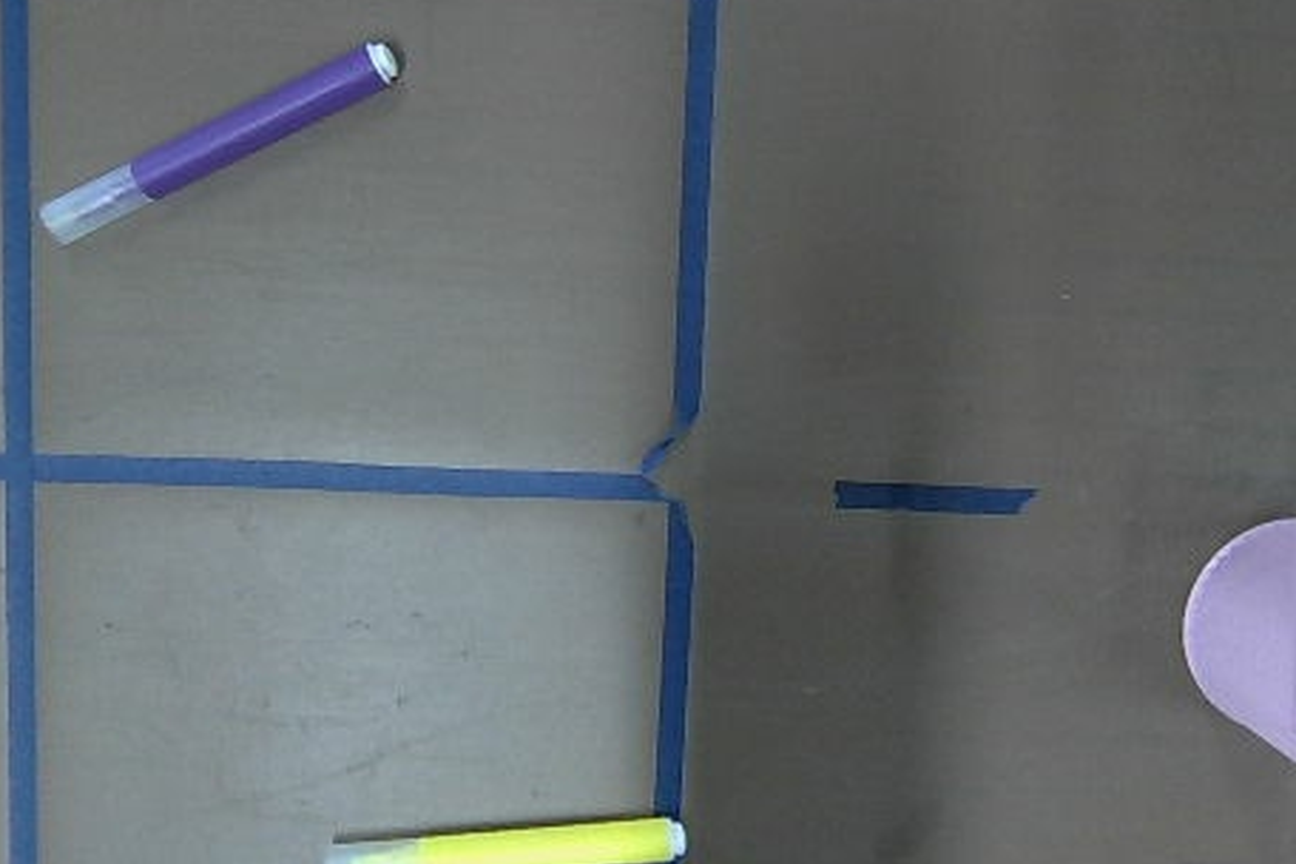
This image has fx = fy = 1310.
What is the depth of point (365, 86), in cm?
45.5
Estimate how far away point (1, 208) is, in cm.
46.3
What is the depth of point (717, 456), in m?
0.48
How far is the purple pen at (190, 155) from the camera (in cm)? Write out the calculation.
Physical span ~ 13.7 cm
Endpoints: (48, 226), (395, 55)
Apparent span = sqrt((395 - 48)**2 + (226 - 55)**2) = 387 px
Distance = focal length * physical span / apparent span = 1310 * 13.7 / 387 = 46.4 cm
